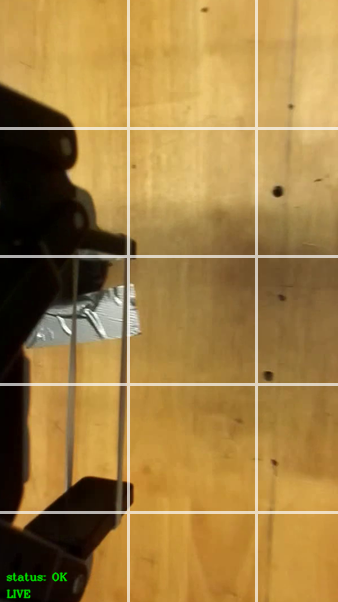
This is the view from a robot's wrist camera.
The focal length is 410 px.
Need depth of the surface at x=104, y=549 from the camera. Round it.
42 centimeters
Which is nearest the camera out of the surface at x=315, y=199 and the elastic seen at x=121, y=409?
the surface at x=315, y=199
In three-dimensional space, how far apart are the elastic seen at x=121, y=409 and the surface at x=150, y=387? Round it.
4 centimeters
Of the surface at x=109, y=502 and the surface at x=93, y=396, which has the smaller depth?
the surface at x=109, y=502
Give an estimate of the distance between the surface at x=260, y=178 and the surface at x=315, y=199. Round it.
5 centimeters
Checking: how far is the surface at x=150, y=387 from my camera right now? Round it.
40 centimeters
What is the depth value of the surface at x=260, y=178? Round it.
35 centimeters
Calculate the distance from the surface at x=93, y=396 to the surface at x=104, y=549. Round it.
15 centimeters
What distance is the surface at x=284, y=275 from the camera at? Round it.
35 centimeters
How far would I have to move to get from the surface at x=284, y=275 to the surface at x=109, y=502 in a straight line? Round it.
25 centimeters
